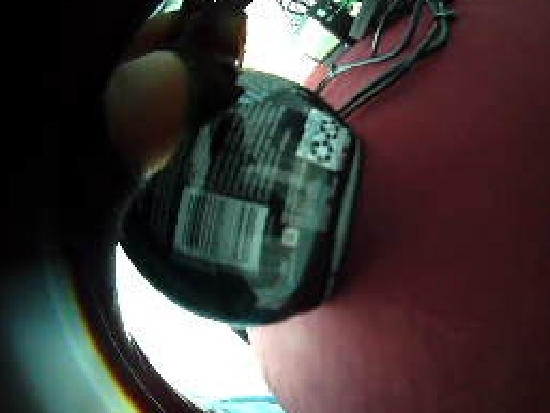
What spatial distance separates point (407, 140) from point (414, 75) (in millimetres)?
35

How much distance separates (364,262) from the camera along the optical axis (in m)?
0.06

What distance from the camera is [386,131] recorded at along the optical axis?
0.189ft

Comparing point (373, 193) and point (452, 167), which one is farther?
point (373, 193)

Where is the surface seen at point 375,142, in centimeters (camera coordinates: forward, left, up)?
(6.4, -4.2, 2.9)

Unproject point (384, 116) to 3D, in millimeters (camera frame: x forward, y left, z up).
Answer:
(61, -45, 41)

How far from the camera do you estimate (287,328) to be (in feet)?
0.45

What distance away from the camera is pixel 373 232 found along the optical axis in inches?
2.20

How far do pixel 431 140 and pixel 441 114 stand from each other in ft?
0.03

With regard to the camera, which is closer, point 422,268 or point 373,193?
point 422,268

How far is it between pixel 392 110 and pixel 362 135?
2.2cm

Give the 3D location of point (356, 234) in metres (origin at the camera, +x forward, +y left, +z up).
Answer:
(0.066, -0.032, -0.012)

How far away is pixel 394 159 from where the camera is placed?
5.1 centimetres

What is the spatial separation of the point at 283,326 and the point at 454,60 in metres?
0.22

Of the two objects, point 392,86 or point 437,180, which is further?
point 392,86

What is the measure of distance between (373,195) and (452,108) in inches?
1.73

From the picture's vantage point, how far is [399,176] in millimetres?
47

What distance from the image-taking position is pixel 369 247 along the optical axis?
0.186ft

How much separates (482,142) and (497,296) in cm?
3.8

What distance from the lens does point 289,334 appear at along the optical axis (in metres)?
0.13

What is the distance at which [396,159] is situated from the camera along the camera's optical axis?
4.9 cm
